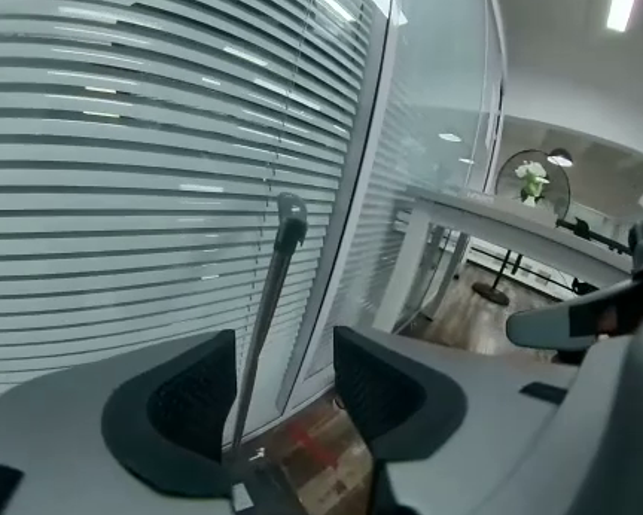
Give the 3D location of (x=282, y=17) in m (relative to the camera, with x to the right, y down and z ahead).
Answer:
(-0.038, -0.292, 0.178)

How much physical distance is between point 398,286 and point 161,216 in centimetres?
55.5

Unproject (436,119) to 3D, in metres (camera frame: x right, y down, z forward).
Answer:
(0.362, -0.399, 0.572)

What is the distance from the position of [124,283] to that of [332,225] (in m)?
0.332

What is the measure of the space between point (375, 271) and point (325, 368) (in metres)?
0.335

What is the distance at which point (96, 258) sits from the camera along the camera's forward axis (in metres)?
0.160

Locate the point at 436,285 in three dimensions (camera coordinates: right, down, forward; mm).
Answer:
(732, 187, 1390)

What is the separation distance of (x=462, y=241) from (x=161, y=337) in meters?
1.407

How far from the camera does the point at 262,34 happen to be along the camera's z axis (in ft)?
0.587

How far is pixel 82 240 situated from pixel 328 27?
41.5cm

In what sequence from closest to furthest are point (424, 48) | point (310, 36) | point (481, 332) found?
point (310, 36)
point (424, 48)
point (481, 332)

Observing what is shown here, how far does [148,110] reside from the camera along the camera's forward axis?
0.466ft

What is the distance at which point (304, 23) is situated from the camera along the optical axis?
0.202m

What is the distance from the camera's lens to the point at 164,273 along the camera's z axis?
0.223 meters

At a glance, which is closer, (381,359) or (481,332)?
(381,359)

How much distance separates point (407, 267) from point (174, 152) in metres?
0.551

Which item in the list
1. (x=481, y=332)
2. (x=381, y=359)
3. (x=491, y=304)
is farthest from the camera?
(x=491, y=304)

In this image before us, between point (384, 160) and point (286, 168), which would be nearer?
point (286, 168)

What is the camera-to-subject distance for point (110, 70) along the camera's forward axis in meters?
0.101

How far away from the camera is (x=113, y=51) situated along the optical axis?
3.64 inches

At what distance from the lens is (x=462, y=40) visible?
562mm

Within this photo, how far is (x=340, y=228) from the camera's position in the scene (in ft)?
1.338
